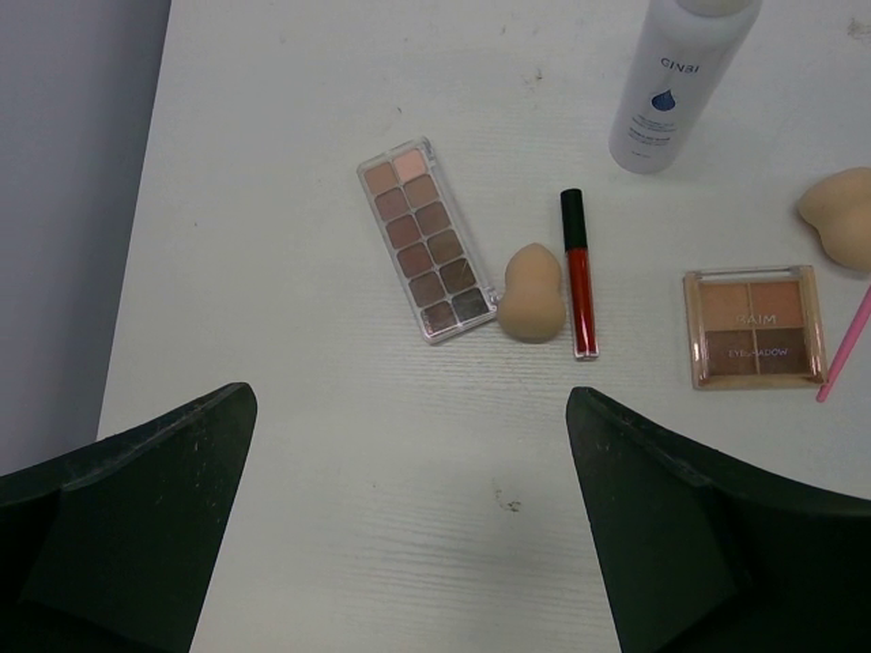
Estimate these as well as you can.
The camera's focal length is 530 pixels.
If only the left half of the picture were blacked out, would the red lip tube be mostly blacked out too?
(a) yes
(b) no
b

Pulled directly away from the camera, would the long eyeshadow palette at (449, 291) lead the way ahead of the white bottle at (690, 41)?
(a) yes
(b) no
a

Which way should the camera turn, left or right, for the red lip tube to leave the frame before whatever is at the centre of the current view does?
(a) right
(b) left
b

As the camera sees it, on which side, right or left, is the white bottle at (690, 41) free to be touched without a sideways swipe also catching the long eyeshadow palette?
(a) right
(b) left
a

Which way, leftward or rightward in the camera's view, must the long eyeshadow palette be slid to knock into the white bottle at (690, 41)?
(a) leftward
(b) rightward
b

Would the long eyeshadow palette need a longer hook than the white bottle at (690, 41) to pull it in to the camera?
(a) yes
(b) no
a

